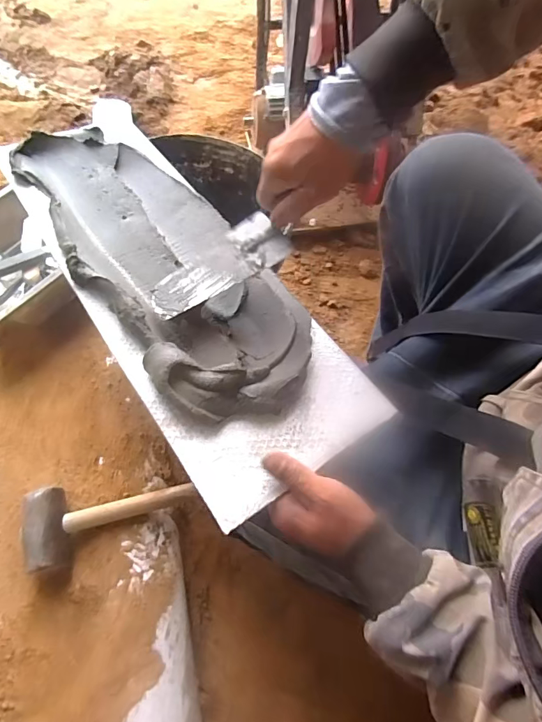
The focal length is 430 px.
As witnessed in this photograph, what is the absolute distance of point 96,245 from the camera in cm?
48.5

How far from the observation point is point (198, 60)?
1.81m

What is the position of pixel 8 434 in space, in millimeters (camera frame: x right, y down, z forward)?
(-499, 133, 748)

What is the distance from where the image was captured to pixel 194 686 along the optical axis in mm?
589

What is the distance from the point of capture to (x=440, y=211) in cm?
53.6

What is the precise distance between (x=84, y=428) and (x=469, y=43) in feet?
2.46

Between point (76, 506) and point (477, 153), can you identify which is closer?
point (477, 153)

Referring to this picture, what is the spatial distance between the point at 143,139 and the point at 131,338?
125.0 cm

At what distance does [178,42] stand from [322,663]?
2.39 metres

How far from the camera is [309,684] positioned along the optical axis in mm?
640

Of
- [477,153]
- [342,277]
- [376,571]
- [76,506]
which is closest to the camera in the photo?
[376,571]

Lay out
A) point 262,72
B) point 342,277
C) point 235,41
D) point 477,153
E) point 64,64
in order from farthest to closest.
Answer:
point 235,41 → point 64,64 → point 262,72 → point 342,277 → point 477,153

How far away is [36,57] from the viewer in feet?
5.72

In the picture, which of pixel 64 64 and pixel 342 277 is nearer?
pixel 342 277

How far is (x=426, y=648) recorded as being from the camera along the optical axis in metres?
0.34

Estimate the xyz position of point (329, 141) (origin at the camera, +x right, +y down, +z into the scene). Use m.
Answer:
(0.044, -0.185, 0.355)

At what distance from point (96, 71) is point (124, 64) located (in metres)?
0.13

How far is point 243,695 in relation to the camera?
2.027 ft

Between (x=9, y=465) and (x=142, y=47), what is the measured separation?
2.01 metres

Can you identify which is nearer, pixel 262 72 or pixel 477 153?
pixel 477 153

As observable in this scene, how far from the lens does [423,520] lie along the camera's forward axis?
0.46 meters

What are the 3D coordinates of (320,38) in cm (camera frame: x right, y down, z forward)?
(11.1, -82.8, 106.6)

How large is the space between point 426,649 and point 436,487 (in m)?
0.17
